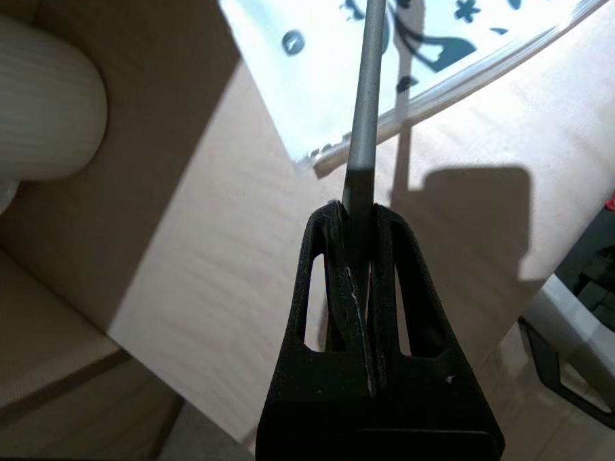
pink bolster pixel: not visible
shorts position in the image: not visible
